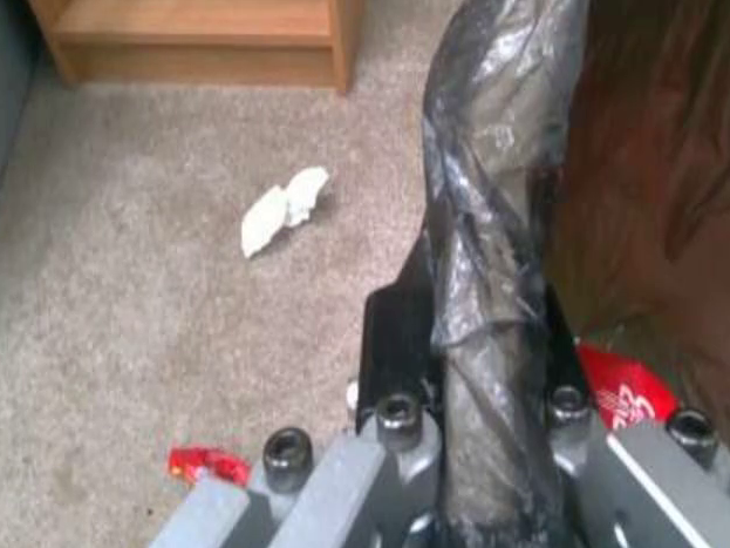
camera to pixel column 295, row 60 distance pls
0.78 m.
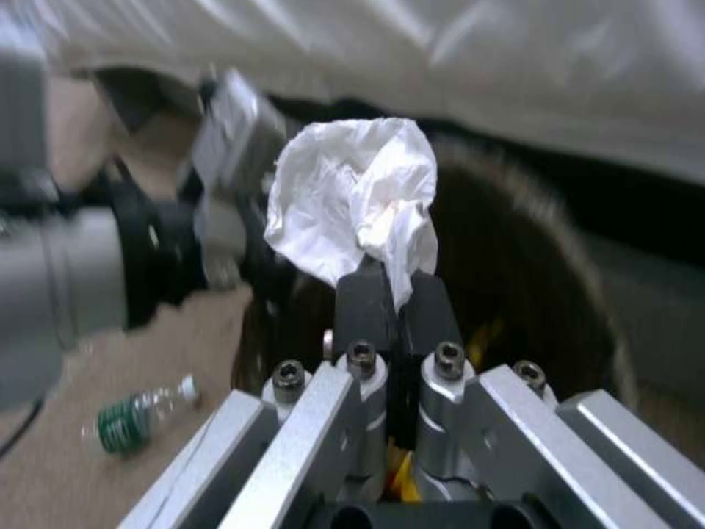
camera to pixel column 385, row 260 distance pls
0.13 m.
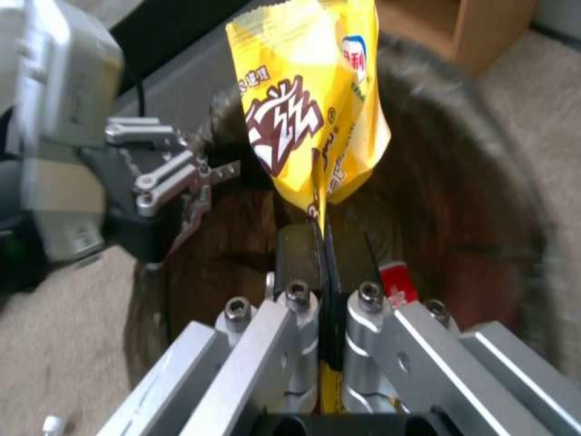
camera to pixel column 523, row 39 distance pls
0.79 m.
